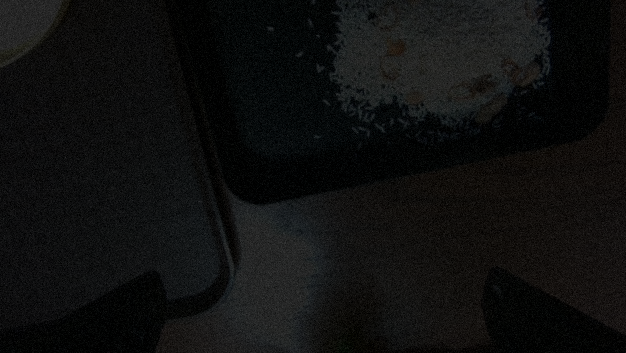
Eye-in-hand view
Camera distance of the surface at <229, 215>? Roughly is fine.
around 29 cm
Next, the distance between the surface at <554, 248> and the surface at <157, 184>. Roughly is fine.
around 35 cm
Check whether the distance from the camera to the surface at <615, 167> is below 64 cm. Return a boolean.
true
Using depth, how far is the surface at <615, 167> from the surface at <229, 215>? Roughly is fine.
around 33 cm
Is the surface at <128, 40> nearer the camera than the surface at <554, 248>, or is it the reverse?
the surface at <128, 40>
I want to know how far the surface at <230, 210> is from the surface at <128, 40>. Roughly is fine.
around 15 cm
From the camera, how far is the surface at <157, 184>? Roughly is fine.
around 27 cm
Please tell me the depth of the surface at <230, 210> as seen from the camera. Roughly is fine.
around 28 cm
